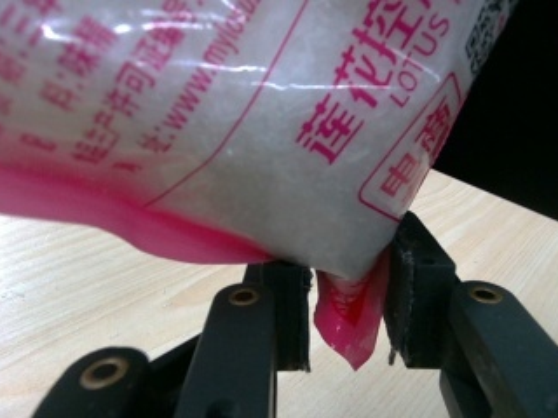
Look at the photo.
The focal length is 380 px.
1. Work out how far pixel x=342, y=169 is from the camera's viewpoint. Reply in plain English.
The range from the camera to pixel x=342, y=169 is 6.4 centimeters.
2. Which is nearer in depth, pixel x=44, y=385 or pixel x=382, y=283? Reply in plain English.
Of pixel x=44, y=385 and pixel x=382, y=283, the one in front from the camera's view is pixel x=382, y=283.
3. Is pixel x=255, y=307 farther from the camera than pixel x=88, y=314, or is it the other way around? Reply in plain English.
Comparing pixel x=255, y=307 with pixel x=88, y=314, the object at greater depth is pixel x=88, y=314.
